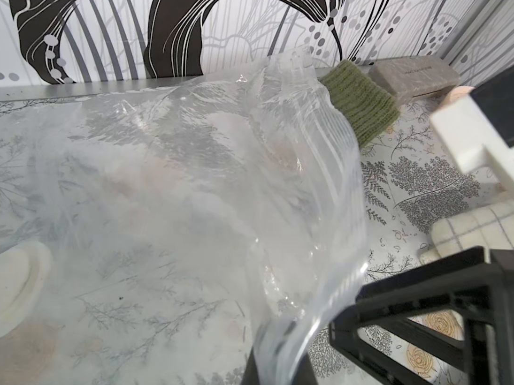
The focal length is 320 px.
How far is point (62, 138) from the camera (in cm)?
32.8
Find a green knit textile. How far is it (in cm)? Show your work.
Position in the image: (360, 100)
Endpoints: (339, 63), (382, 132)
Size in the image = sqrt((382 - 339)^2 + (132 - 63)^2) = 81 px
True size: about 10.5 cm
Distance = focal length * true size / size in the image = 320 * 10.5 / 81 = 41.5 cm
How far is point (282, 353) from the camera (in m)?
0.079
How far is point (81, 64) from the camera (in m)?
0.376
